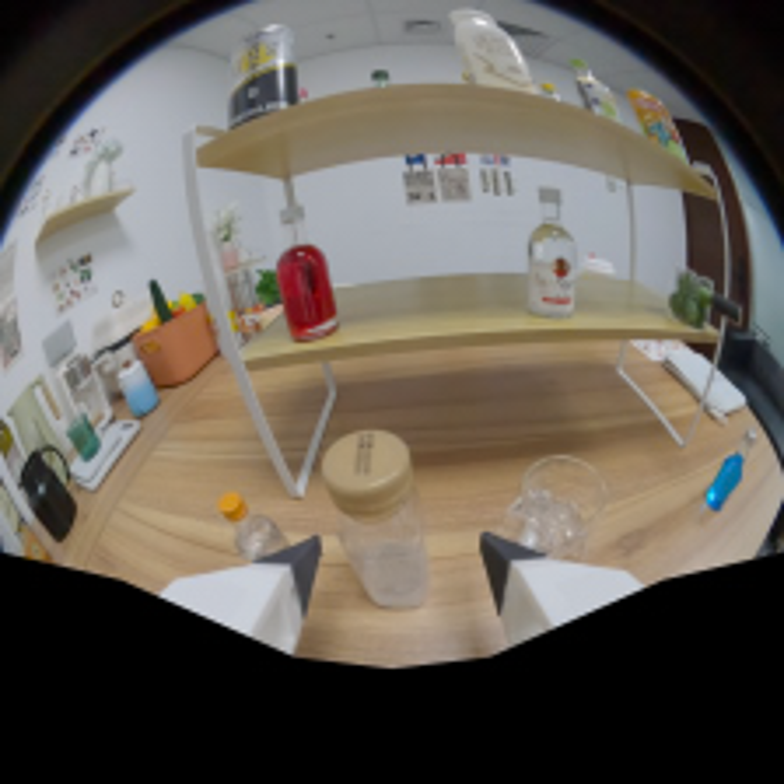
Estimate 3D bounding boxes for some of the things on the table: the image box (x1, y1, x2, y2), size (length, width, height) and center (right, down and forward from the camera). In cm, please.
- clear jar with lid: [322, 430, 427, 609], [3.8, 3.7, 14.7], [-0.1, 9.2, 15.8] cm

